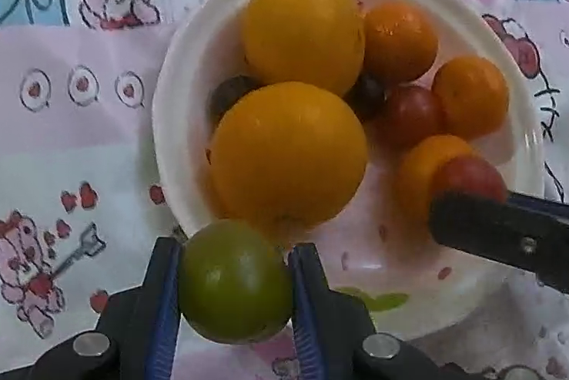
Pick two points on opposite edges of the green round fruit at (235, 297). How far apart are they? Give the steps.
Real span ≈ 3.0 cm
Endpoints: (235, 221), (235, 344)
Span in pixels = 344 - 221 = 123 px
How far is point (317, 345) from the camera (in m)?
0.080
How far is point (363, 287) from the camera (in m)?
0.200
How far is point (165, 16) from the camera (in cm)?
22.8
